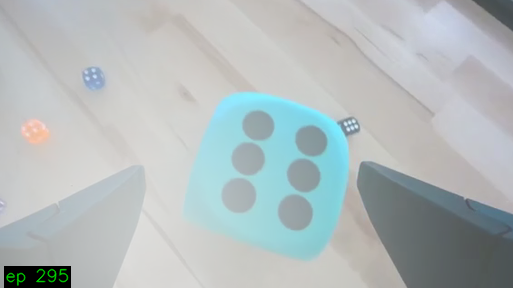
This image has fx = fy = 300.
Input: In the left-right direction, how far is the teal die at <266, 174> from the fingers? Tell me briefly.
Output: Estimate: 0.3 inches right.
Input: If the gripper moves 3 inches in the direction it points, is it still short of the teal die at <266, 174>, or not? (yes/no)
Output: no
